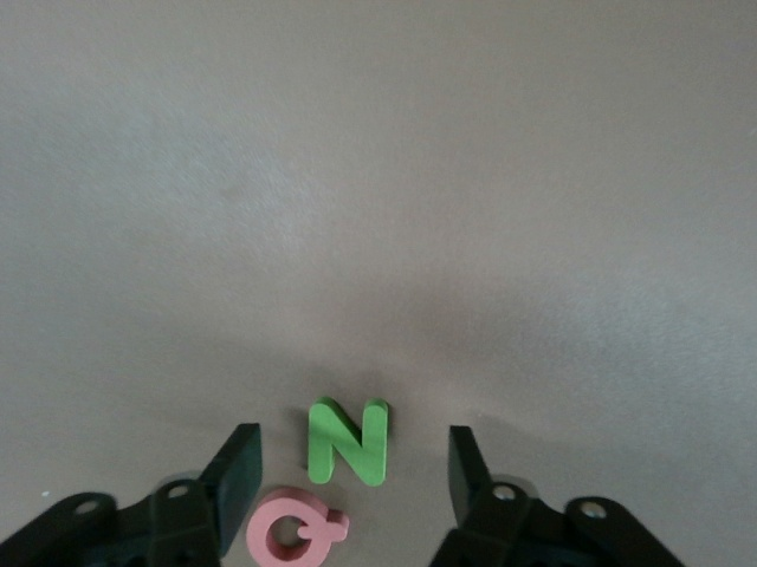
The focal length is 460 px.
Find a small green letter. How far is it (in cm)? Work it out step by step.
Pixel: (332, 430)
Edges: (309, 440), (387, 442)
Size in pixels = √((387 - 309)² + (442 - 440)²) = 78 px
Real size ≈ 2.9 cm
Depth = focal length · real size / size in pixels = 460 · 2.9 / 78 = 17.1 cm
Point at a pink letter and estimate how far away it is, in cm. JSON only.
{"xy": [324, 526], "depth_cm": 17.5}
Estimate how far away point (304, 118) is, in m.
0.170
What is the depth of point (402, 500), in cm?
18.1
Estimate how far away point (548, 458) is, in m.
0.178
